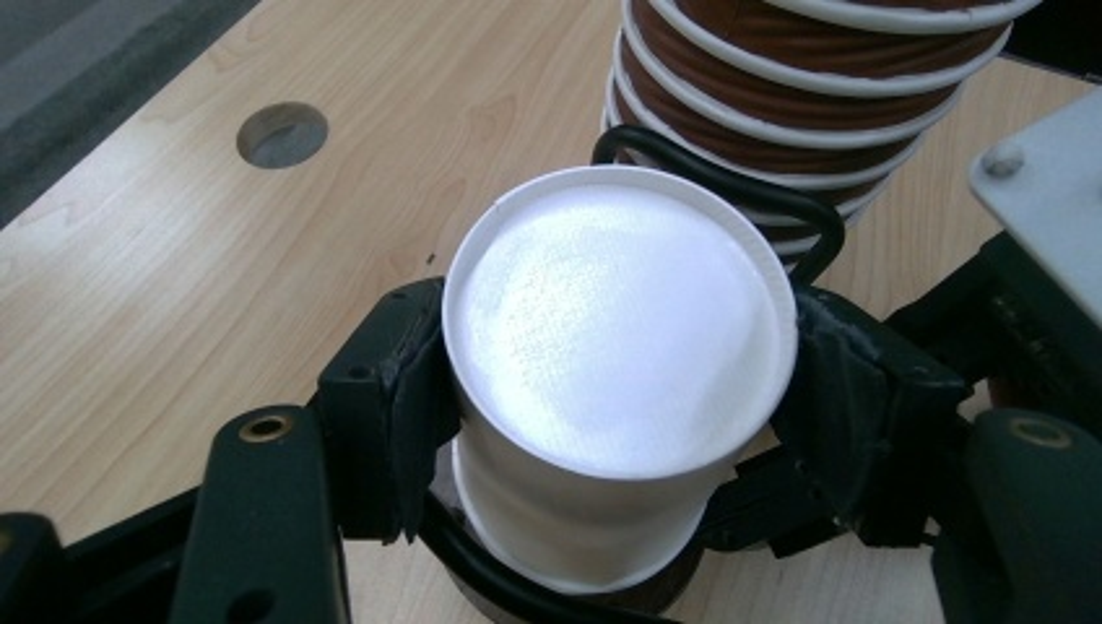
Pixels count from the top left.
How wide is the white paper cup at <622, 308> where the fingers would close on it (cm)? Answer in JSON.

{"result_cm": 4.9}

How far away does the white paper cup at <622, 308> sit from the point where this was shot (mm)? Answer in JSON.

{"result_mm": 92}

